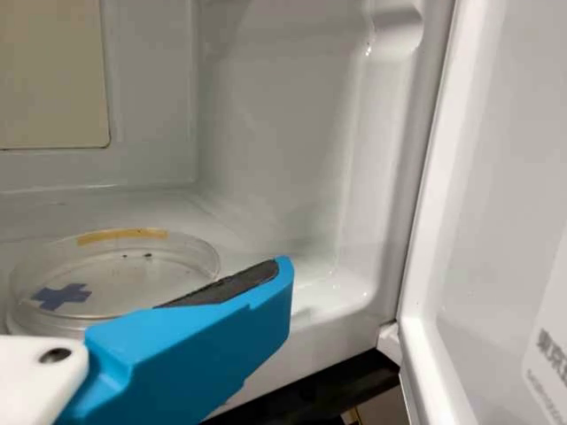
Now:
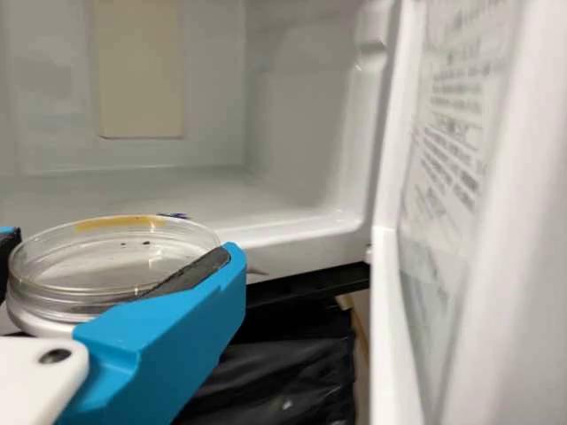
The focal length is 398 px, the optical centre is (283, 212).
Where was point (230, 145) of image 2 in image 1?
[177, 159]
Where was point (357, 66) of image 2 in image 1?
[367, 48]
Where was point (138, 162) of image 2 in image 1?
[42, 183]
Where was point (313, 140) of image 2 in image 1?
[293, 159]
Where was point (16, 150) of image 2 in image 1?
out of view
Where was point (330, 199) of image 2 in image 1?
[321, 250]
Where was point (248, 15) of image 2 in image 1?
out of view
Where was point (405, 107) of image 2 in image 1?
[465, 117]
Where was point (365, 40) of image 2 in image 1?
[384, 6]
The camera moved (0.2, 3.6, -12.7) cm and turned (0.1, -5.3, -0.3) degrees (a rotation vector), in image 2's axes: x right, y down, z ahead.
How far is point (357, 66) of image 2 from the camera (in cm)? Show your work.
Same point in image 1: (367, 48)
Lens distortion: small
Without the rotation = (367, 48) rotated by (-0.1, 5.3, 0.3) degrees = (407, 45)
Parallax in x = 407 − 357 = 50 px
Pixels from centre = 407 − 283 = 124 px
Depth = (focal length × move right − pixels from centre × move ahead) / parallax = (398 × 0.2 − 124 × (-12.7)) / 50 = (79.6 − (-1574.8)) / 50 = 1654.4 / 50 = 33.1 cm
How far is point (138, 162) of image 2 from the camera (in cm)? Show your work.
Same point in image 1: (42, 183)
Lens distortion: small
Without the rotation = (42, 183) rotated by (-0.1, 5.3, 0.3) degrees = (90, 184)
Parallax in x = 90 − 138 = -48 px
Pixels from centre = 90 − 283 = -193 px
Depth = (focal length × move right − pixels from centre × move ahead) / parallax = (398 × 0.2 − (-193) × (-12.7)) / (-48) = (79.6 − 2451.1) / (-48) = -2371.5 / (-48) = 49.4 cm
